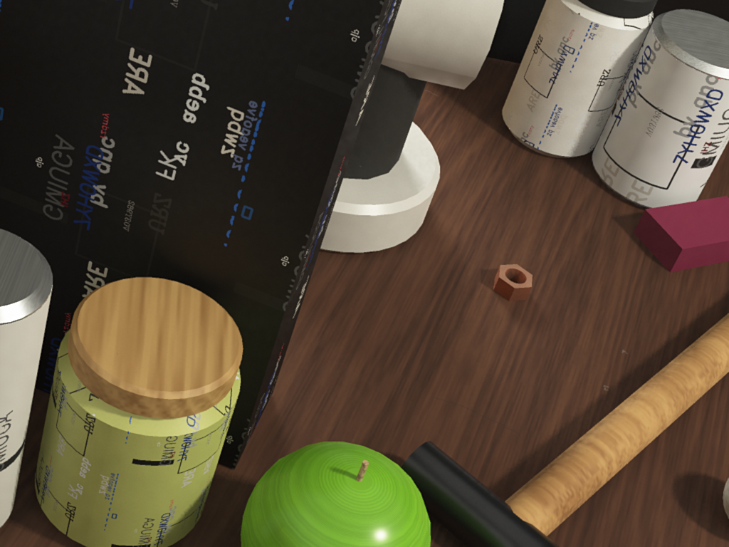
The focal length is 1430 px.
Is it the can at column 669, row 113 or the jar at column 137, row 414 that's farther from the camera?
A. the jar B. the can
B
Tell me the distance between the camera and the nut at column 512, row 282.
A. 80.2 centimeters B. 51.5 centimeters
A
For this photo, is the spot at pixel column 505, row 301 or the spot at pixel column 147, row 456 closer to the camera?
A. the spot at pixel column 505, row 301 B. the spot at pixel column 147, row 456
B
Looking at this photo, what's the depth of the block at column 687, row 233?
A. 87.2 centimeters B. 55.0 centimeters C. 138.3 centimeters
A
